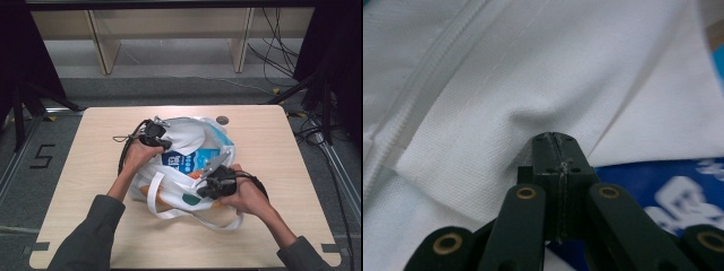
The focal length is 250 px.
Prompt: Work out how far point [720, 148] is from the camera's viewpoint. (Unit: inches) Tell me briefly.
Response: Somewhere near 4.2in.

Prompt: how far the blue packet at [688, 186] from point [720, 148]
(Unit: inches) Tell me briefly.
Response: approx 0.9in

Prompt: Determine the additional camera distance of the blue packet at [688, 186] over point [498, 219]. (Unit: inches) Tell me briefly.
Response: The blue packet at [688, 186] is 1.6in farther back.

